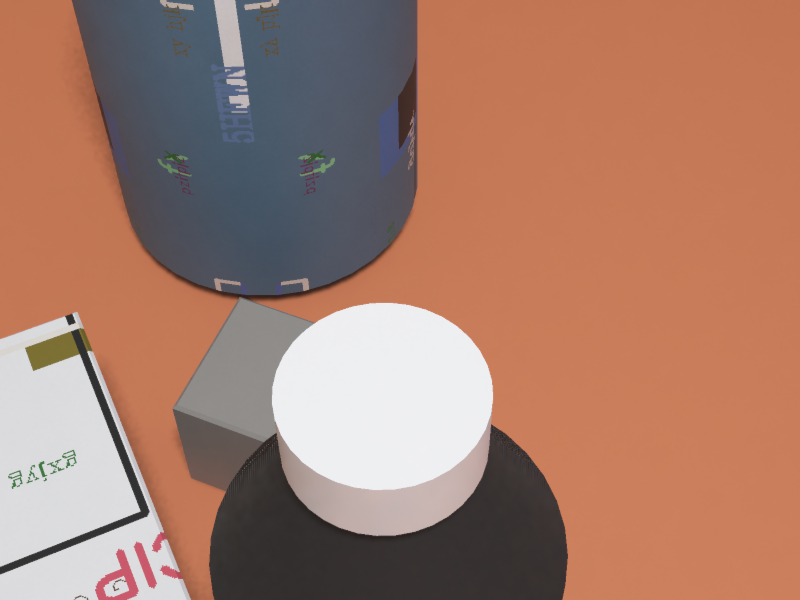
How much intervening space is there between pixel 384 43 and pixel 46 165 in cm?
13.7

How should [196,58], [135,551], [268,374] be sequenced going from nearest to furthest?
[135,551] < [196,58] < [268,374]

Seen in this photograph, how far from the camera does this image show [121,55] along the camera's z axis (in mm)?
323

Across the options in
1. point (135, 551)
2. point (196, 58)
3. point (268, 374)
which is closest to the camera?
point (135, 551)

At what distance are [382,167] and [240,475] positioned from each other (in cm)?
15.0

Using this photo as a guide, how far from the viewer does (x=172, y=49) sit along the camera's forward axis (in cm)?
31.2

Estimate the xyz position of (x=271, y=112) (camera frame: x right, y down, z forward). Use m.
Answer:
(-0.030, -0.044, 0.327)

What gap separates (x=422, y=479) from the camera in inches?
7.18

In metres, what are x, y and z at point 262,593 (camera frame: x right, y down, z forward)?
(-0.021, 0.044, 0.211)

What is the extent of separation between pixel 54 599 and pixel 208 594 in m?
0.065

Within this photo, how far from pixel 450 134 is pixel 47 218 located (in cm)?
12.2

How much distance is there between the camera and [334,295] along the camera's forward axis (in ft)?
1.280

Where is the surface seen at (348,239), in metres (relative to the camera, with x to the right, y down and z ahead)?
(-0.014, -0.016, 0.375)

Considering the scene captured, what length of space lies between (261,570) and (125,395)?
17.0cm

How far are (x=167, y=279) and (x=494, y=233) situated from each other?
94 millimetres

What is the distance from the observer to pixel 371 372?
192 mm

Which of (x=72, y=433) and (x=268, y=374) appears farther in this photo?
(x=268, y=374)

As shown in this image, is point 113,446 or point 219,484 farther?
point 219,484

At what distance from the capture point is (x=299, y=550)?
203mm

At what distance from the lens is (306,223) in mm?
362

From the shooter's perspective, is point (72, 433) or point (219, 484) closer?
point (72, 433)

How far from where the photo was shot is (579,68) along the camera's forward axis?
17.40 inches

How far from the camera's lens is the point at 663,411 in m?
0.367
